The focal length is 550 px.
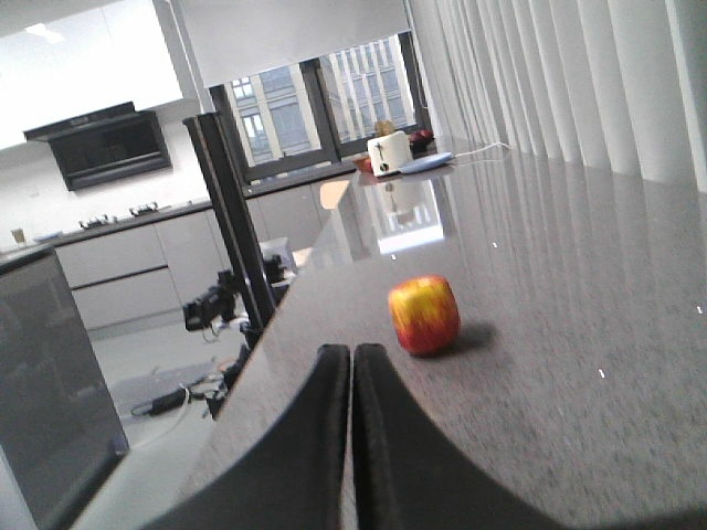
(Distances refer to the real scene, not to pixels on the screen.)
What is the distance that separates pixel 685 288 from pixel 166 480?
2.047 m

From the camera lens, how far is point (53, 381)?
2049 millimetres

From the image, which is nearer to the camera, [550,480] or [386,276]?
[550,480]

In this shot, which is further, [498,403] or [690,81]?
[690,81]

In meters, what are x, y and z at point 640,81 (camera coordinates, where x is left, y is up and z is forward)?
(-0.485, 0.280, 0.920)

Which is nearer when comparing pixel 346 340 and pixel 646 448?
pixel 646 448

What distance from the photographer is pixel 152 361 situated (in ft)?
11.576

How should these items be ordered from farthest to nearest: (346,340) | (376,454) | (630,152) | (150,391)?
(150,391)
(630,152)
(346,340)
(376,454)

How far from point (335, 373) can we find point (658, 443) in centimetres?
29.8

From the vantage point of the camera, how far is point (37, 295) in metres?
2.064

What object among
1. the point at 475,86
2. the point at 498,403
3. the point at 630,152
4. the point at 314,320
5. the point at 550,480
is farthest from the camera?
the point at 475,86

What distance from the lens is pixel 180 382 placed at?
3035 mm

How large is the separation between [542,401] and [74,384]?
219.2 cm

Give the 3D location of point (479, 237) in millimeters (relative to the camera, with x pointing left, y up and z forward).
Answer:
(-214, 16, 904)

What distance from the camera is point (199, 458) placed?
0.451 m

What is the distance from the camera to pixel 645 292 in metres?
0.532

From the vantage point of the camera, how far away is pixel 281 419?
93mm

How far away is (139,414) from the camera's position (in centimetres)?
275.1

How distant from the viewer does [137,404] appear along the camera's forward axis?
2887mm

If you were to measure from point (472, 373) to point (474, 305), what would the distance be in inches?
6.44

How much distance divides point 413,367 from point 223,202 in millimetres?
1737

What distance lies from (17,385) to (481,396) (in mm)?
1931

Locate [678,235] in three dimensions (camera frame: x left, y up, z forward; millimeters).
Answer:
(-395, 14, 662)
